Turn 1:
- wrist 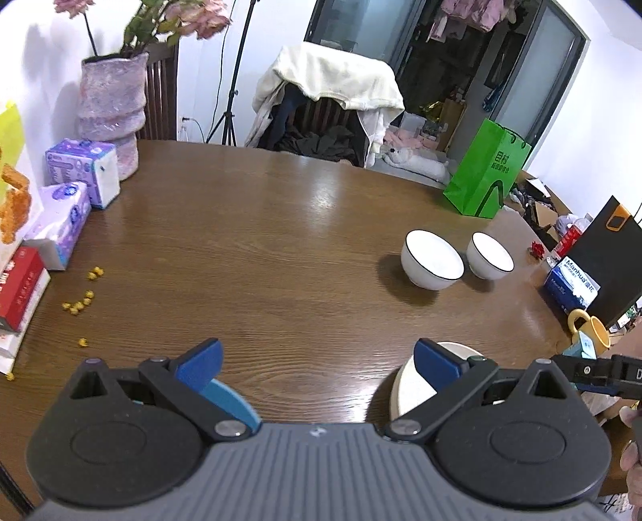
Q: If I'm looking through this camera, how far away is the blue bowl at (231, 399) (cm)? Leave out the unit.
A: 23.1
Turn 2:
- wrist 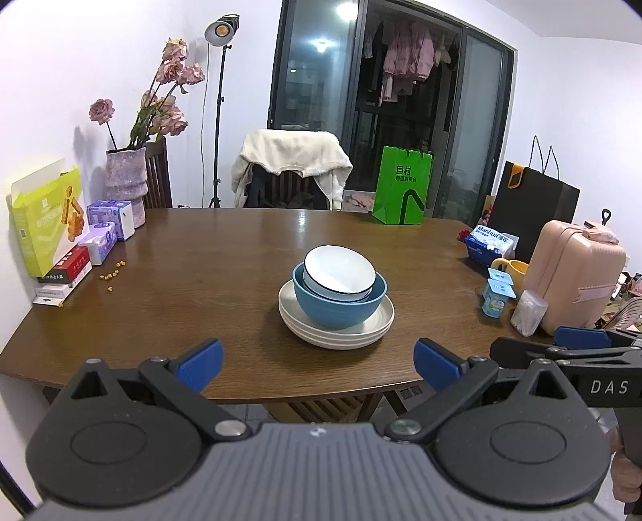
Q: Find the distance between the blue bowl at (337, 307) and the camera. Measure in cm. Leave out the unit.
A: 42.6
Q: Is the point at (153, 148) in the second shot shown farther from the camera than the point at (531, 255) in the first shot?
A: Yes.
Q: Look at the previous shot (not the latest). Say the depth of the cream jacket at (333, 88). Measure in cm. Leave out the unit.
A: 124.5
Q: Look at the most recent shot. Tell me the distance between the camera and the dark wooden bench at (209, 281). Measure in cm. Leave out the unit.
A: 61.5
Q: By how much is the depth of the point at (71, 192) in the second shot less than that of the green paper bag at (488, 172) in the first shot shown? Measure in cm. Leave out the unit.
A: 21.5
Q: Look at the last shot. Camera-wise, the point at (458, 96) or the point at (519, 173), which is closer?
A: point at (519, 173)
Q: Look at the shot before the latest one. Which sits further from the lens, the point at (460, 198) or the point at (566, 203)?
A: point at (566, 203)
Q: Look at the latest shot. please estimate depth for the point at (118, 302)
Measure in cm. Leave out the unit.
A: 50.2
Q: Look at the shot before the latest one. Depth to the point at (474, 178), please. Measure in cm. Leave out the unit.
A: 74.0
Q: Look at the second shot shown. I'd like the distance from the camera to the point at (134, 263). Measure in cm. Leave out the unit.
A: 63.6
